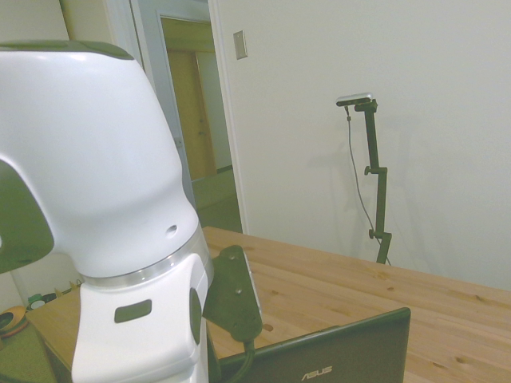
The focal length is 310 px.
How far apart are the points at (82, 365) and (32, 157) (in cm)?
11.1
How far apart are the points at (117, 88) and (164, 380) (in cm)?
15.9
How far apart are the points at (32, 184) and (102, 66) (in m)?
0.07
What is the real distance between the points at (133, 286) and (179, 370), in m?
0.06
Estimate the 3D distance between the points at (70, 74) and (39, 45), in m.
0.02
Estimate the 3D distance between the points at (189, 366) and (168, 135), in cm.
13.9
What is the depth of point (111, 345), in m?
0.17
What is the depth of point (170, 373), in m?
0.17
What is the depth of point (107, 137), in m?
0.16
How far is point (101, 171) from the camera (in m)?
0.17
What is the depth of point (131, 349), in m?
0.16
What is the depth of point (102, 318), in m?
0.18
